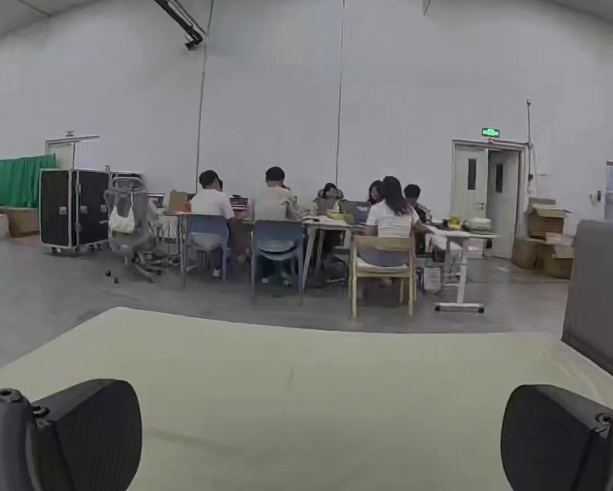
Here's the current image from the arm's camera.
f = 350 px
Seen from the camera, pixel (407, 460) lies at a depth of 64 centimeters.
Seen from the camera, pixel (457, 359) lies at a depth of 112 centimeters.
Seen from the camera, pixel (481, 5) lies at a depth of 509 centimeters.
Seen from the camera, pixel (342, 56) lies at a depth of 555 centimeters.
